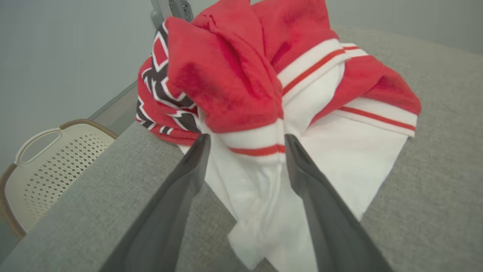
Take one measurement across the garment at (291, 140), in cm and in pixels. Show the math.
True size ≈ 15.1 cm
Opposite edges: (167, 19), (364, 211)
Size in pixels = sqrt((364 - 167)^2 + (211 - 19)^2) = 275 px
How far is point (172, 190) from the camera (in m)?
0.067
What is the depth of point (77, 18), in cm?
43.7
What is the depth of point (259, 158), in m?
0.078
